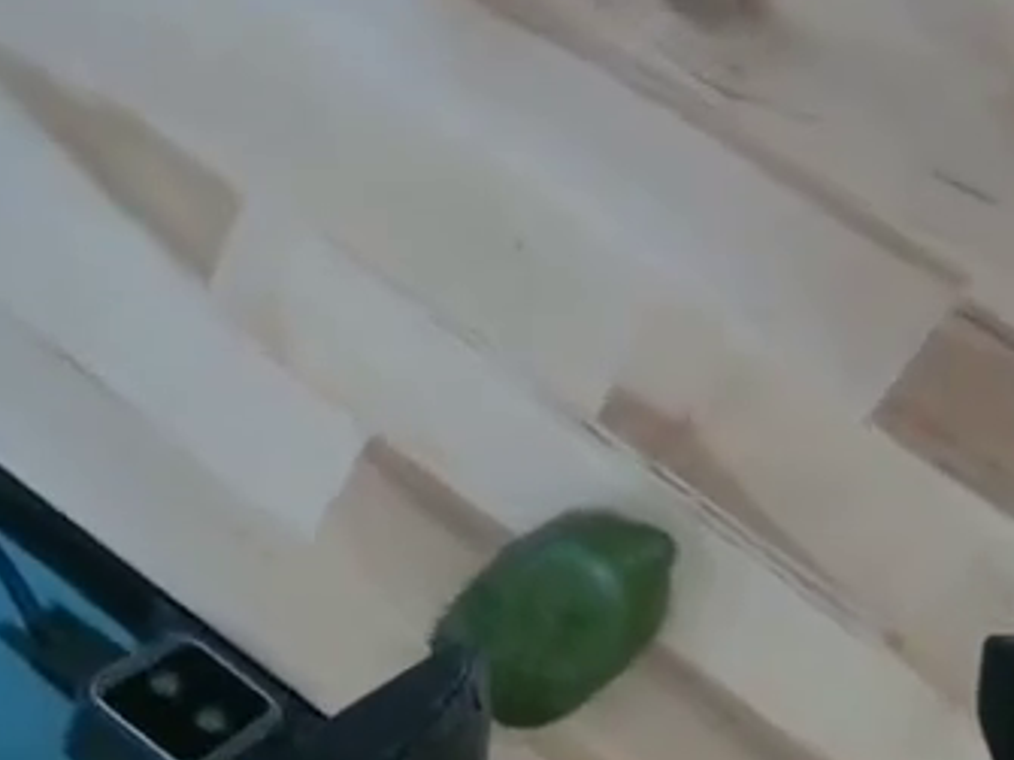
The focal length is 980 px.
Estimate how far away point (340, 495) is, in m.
0.311
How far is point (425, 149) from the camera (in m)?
0.280
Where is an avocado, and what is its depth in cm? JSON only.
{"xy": [555, 619], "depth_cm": 26.3}
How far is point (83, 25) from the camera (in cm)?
29.9
